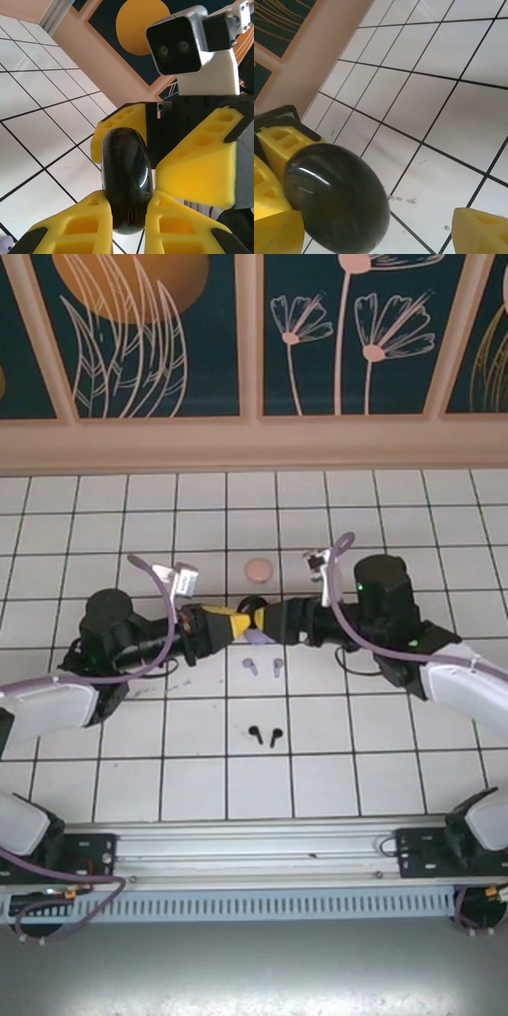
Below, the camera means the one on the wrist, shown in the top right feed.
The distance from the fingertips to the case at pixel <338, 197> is 2cm.
